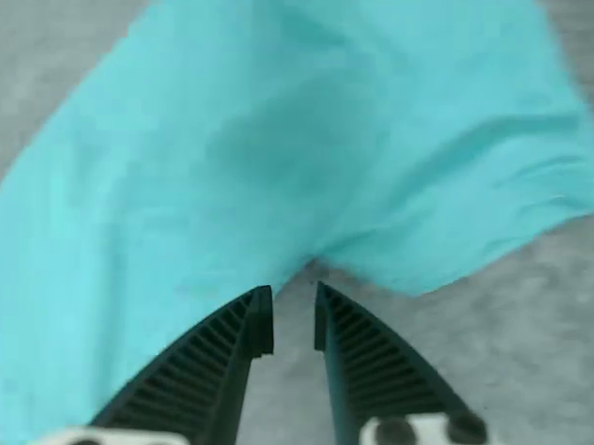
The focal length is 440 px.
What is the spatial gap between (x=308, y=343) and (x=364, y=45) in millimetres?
144

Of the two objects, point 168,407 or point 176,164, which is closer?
point 168,407

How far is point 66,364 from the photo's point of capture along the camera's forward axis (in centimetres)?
22.5

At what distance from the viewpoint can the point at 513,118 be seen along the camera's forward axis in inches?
7.79

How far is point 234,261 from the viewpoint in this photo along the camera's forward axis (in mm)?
213

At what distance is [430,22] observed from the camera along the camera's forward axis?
0.202 meters

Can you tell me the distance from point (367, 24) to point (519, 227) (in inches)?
4.58

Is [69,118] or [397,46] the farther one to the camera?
[69,118]

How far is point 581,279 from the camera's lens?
193 mm

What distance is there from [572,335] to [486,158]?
0.285ft

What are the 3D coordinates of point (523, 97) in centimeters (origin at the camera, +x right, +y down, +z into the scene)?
(10.1, -5.6, 19.7)

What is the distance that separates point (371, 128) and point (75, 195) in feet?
0.499

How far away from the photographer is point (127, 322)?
0.221m

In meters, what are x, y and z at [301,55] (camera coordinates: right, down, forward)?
(0.002, -0.079, 0.209)

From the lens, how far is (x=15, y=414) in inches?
9.02

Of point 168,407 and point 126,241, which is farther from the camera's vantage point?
point 126,241

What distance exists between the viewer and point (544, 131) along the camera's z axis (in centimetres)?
19.6

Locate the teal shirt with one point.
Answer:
[278,135]
